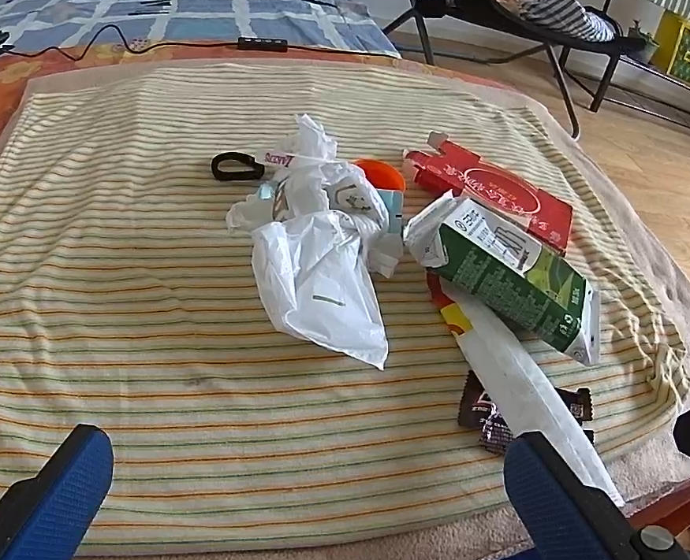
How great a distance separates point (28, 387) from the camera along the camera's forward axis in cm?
21.7

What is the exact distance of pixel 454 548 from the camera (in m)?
0.215

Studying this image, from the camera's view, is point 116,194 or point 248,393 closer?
point 248,393

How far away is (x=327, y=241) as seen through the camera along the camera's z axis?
0.911ft

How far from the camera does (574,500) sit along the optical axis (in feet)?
0.263

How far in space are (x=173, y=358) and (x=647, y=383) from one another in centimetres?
33.4

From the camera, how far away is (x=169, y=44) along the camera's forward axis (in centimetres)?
58.1

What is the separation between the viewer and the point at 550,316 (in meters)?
0.274

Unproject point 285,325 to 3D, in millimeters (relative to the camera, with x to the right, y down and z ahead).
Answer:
(-30, 23, 248)

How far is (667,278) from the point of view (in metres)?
0.423

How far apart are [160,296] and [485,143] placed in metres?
0.368

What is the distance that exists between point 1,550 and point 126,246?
26.7 centimetres

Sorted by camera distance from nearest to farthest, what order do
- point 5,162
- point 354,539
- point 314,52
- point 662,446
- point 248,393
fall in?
1. point 354,539
2. point 248,393
3. point 662,446
4. point 5,162
5. point 314,52

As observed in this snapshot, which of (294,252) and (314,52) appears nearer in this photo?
(294,252)

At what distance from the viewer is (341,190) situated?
0.289 meters

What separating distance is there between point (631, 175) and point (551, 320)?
1390mm

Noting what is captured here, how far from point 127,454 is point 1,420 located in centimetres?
7.2

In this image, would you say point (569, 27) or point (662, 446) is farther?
point (569, 27)

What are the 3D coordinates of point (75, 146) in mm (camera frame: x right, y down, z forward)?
(-231, -119, 365)

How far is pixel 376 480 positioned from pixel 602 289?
0.856 ft

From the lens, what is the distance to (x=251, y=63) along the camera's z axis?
0.518 metres

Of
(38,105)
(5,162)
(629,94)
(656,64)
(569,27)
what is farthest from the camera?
(629,94)

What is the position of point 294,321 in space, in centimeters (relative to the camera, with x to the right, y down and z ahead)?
(-2.6, 2.1, 24.9)
